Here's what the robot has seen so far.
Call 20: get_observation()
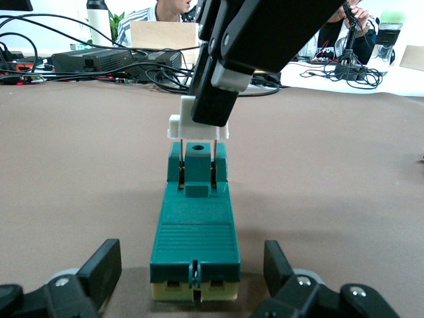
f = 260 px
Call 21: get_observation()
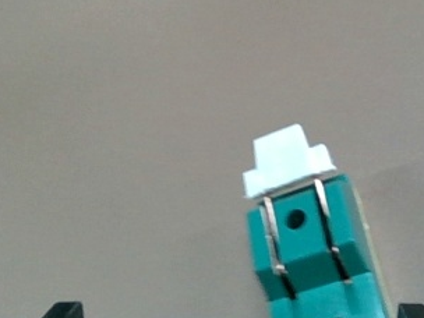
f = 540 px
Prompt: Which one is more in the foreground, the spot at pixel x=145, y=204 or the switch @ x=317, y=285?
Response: switch @ x=317, y=285

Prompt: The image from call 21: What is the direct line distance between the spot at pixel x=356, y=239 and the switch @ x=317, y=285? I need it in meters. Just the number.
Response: 0.024

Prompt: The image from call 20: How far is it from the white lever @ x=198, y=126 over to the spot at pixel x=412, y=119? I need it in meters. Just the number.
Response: 0.435

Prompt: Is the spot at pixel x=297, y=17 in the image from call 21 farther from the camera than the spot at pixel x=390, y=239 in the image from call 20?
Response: yes

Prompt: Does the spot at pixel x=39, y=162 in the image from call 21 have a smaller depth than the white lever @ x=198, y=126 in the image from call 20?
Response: no

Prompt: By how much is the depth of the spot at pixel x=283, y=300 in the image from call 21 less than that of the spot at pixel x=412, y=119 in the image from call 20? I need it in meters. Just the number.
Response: 0.215

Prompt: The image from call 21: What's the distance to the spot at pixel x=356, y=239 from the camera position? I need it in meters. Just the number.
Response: 0.199

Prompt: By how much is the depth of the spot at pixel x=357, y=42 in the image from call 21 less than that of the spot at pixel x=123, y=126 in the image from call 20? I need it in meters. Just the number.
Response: 0.049

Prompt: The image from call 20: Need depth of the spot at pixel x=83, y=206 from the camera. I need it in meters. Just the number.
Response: 0.199

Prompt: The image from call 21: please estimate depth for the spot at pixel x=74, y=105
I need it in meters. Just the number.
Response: 0.393

